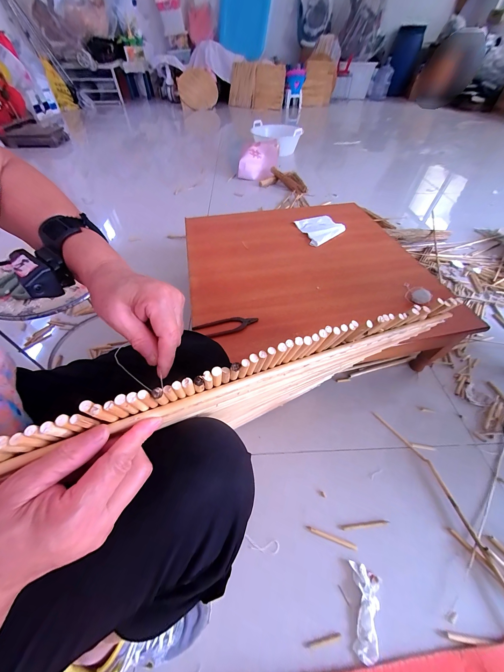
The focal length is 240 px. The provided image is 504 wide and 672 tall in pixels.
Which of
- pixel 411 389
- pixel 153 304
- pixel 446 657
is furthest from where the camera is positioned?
pixel 411 389

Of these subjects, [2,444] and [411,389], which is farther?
[411,389]

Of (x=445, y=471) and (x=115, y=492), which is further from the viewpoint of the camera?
(x=445, y=471)

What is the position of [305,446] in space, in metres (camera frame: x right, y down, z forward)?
(0.138, 0.285, 0.608)

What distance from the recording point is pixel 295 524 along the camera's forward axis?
1.674 ft

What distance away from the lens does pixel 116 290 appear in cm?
21.5

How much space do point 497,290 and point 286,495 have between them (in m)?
1.152

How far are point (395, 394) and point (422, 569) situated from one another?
1.240 feet

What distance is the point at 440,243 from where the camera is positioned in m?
1.202

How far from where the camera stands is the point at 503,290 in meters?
0.970

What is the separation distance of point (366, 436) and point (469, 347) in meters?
0.512

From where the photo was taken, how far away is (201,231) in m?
0.828

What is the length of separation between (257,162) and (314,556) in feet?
7.029

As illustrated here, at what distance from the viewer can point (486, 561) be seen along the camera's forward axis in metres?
0.467

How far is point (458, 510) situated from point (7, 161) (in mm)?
965

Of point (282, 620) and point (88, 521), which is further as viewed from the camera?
point (282, 620)

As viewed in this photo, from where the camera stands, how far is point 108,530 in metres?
0.161

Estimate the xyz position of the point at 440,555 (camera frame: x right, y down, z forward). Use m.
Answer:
(0.382, 0.444, 0.477)

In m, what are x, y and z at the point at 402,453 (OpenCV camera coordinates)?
(0.377, 0.294, 0.591)

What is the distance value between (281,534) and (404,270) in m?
0.733

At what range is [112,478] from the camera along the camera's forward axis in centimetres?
16.4

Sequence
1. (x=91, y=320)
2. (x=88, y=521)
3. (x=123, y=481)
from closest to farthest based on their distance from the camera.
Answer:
(x=88, y=521) < (x=123, y=481) < (x=91, y=320)

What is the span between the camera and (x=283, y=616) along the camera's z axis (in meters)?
0.434
